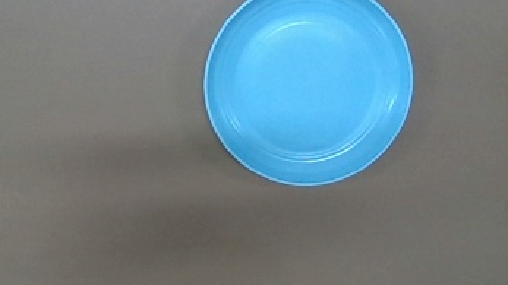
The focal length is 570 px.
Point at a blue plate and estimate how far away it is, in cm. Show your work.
Position in the image: (311, 65)
Opposite edges: (205, 82), (412, 82)
Size in the image = 412 − 205 = 207 px
Real size ≈ 19.5 cm
Distance from the camera = focal length × real size / size in the image = 570 × 19.5 / 207 = 53.7 cm
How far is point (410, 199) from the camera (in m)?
0.578
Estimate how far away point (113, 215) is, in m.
0.582
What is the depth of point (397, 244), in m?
0.585
